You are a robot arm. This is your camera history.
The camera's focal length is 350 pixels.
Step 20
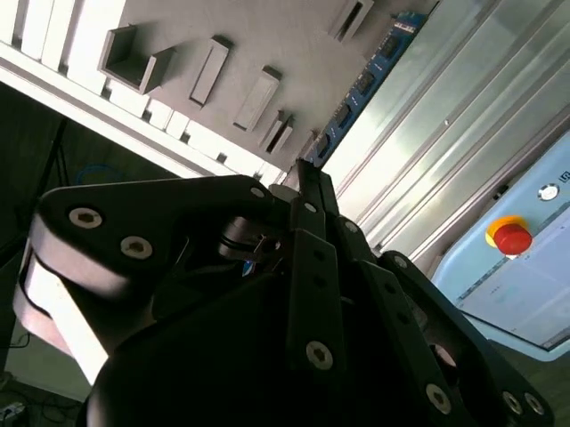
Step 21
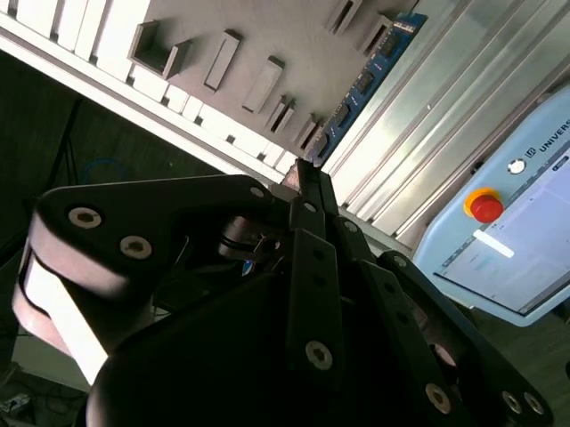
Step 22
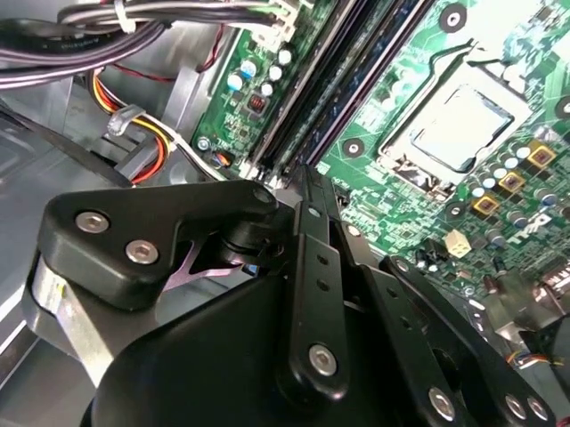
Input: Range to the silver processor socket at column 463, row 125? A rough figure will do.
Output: 18 cm.
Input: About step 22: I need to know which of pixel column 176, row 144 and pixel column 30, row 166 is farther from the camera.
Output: Pixel column 176, row 144.
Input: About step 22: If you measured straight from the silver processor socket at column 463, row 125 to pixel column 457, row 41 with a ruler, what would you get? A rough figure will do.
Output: 4 cm.
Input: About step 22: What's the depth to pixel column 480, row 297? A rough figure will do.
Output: 25 cm.
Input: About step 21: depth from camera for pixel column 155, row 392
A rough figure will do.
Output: 5 cm.
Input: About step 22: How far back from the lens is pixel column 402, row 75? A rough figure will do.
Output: 17 cm.
